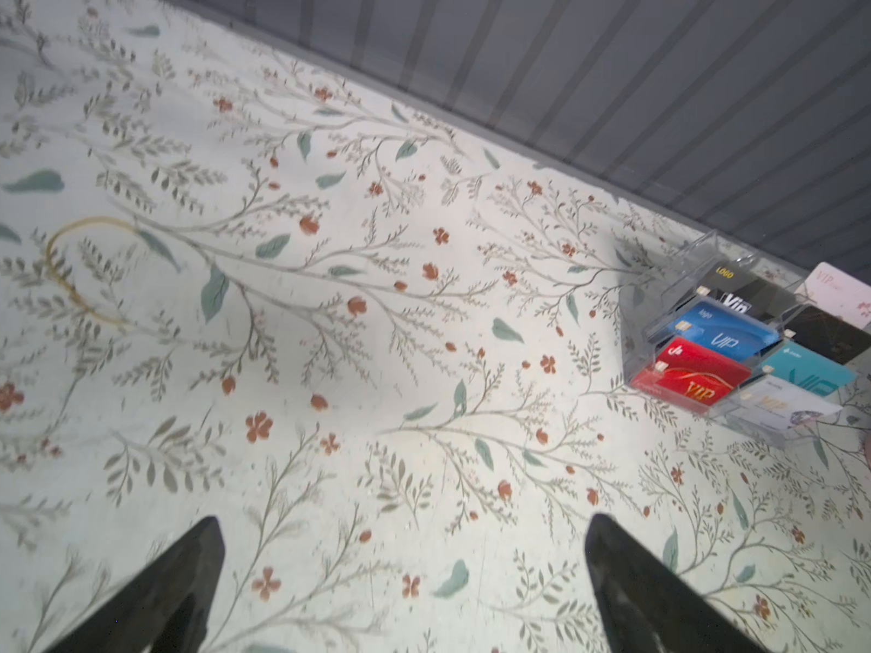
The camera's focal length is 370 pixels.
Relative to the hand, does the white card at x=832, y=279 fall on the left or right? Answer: With respect to the fingers, the white card at x=832, y=279 is located on the right.
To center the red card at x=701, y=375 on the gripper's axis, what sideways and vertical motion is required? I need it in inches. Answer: The alignment correction needed for the red card at x=701, y=375 in the end effector's frame is 10.6 inches to the right and 3.7 inches down.
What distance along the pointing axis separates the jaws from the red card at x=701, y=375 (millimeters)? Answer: The approach depth from the fingertips to the red card at x=701, y=375 is about 208 millimeters.
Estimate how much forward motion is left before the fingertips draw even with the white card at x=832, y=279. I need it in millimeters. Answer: To be level with the white card at x=832, y=279, the gripper must still advance 234 millimeters.
